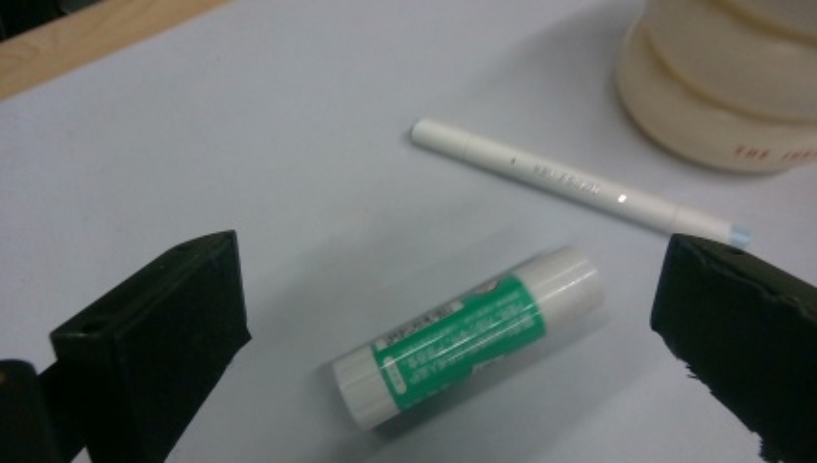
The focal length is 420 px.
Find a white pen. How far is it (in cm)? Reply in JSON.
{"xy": [623, 201], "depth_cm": 17.3}
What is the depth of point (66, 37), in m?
0.293
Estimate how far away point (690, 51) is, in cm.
15.4
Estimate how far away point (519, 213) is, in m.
0.186
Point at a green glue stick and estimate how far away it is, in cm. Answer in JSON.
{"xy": [480, 326], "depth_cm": 14.0}
